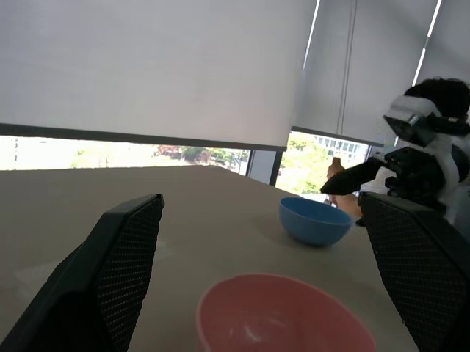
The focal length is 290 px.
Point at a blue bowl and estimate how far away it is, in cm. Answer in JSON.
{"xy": [314, 221], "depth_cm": 46.7}
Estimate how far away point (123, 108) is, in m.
0.807
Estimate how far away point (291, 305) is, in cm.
28.1
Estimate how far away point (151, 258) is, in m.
0.093
